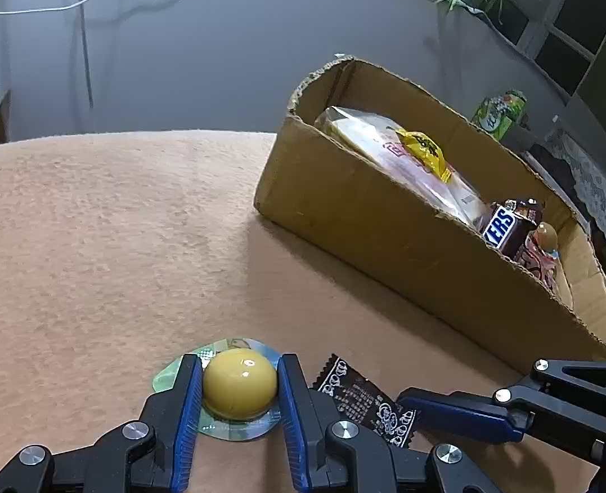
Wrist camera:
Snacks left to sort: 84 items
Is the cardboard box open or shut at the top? The cardboard box is open at the top.
How far is it from the box at (359, 216) over to the yellow jelly cup at (240, 387) in cm? I get 8.9 cm.
Where along the depth axis is the yellow jelly cup at (240, 387), counting from the camera in cm? The depth is 10.6 cm.
Judging by depth only, is the green can at (501, 109) nearer to the viewer than the tan cloth at (49, 266)? Yes or no? no
Work out how far the surface at (135, 173) is from the camera's viewpoint. Measure in cm. Somewhere near 17.2 cm.
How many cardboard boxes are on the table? There is one cardboard box on the table.
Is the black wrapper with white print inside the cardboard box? No, the black wrapper is lying outside the cardboard box.
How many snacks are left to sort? 84 items
